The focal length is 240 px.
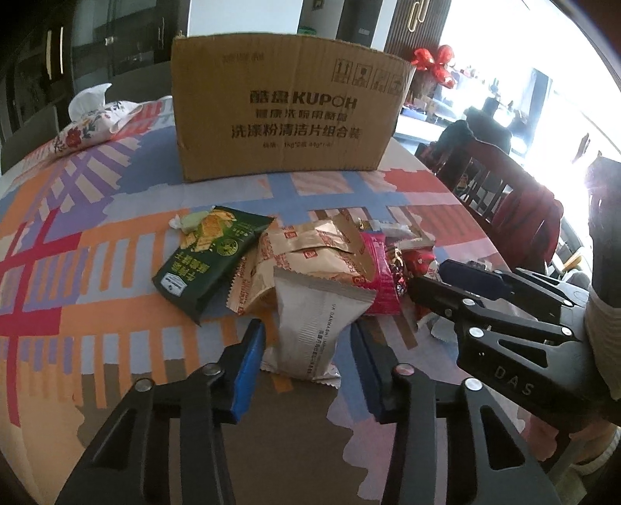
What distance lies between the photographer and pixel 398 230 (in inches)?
7.92

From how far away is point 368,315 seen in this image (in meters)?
0.161

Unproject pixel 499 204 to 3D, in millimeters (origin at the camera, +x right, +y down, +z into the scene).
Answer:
(485, -151, 444)

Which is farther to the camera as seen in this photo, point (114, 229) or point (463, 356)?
point (114, 229)

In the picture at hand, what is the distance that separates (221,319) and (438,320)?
157 millimetres

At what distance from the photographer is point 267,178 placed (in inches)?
9.39

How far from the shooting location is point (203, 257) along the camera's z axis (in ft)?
0.470

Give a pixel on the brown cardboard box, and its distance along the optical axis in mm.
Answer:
[287,108], 183 mm

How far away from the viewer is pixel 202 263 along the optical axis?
14.1cm

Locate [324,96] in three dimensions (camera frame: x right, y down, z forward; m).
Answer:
(0.015, -0.154, 0.181)

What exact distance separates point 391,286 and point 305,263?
2.52 inches

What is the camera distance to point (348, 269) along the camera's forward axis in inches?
4.92

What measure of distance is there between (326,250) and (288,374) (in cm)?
7.2

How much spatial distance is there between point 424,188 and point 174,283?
0.307 metres

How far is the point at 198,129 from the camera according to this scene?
0.564 feet

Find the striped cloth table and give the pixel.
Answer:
(97,272)

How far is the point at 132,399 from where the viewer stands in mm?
54

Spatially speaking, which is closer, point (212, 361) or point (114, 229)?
point (212, 361)

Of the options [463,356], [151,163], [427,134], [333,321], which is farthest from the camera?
[427,134]

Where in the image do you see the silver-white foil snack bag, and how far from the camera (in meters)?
(310,330), 0.111 meters
